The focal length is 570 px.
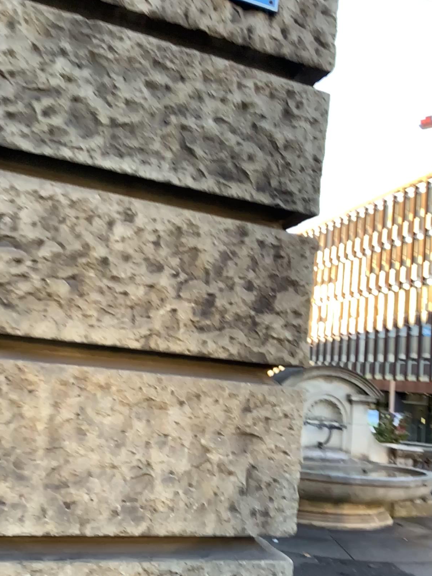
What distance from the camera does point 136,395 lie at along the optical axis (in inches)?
64.1

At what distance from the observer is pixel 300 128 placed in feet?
6.41

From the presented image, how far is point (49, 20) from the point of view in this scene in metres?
1.69

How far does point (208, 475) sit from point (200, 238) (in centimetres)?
71

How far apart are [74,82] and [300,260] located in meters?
0.88

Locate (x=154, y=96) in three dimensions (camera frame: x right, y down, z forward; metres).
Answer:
(-0.19, -0.59, 1.77)

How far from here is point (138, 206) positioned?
1708 millimetres

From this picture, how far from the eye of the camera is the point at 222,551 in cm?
169

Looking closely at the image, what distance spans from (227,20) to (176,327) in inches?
39.9

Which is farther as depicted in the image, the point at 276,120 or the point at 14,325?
the point at 276,120

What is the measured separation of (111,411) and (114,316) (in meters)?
0.26

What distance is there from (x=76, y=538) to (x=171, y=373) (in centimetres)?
51

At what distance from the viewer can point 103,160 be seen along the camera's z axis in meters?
1.69

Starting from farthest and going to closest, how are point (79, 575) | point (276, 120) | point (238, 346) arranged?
point (276, 120)
point (238, 346)
point (79, 575)

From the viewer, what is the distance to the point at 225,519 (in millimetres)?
1675

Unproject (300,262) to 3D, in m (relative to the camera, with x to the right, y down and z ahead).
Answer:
(0.27, -0.08, 1.86)

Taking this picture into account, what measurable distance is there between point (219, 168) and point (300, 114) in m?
0.38

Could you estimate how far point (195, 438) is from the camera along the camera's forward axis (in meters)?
1.68

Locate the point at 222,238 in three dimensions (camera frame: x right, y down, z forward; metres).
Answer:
(0.02, -0.15, 1.79)

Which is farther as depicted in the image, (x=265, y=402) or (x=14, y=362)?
(x=265, y=402)

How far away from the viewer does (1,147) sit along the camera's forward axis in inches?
64.3

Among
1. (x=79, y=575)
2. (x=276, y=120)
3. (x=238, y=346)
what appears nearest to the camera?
(x=79, y=575)
